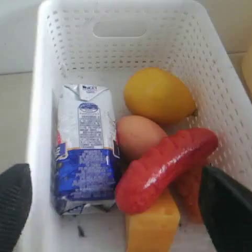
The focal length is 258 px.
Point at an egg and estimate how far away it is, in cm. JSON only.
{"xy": [138, 135], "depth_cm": 21.4}
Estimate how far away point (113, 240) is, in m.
0.202
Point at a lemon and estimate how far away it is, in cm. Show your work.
Location: (157, 95)
Edges: (126, 83), (195, 109)
Apparent size = √((195 − 126)² + (109 − 83)²) = 74 px
True size ≈ 6.8 cm
Depth = focal length × true size / apparent size = 258 × 6.8 / 74 = 23.7 cm
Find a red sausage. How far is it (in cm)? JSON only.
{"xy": [166, 168], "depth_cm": 17.4}
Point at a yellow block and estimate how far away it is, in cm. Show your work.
Location: (152, 226)
Edges: (125, 220), (179, 220)
Apparent size = 179 − 125 = 54 px
True size ≈ 3.6 cm
Depth = focal length × true size / apparent size = 258 × 3.6 / 54 = 17.2 cm
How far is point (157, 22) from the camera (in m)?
0.254
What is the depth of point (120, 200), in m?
0.162
